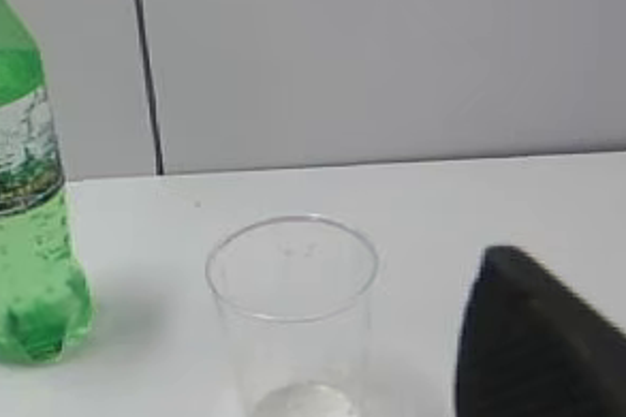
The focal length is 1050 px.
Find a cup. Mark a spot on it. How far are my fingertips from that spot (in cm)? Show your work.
Where the fingertips would meet: at (214, 343), depth: about 12.1 cm
Cup: at (289, 279), depth: about 47.5 cm
Ahead = object depth - fingertip depth = 47.5 - 12.1 = 35.4 cm
Right of the fingertips: about 3.0 cm
Down from the fingertips: about 4.5 cm
Straight-line distance = sqrt(ahead^2 + right^2 + down^2) = sqrt(35.4^2 + 3.0^2 + 4.5^2) = 35.8 cm
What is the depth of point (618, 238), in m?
0.578
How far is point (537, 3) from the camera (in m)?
0.607
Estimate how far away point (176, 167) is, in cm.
68.0
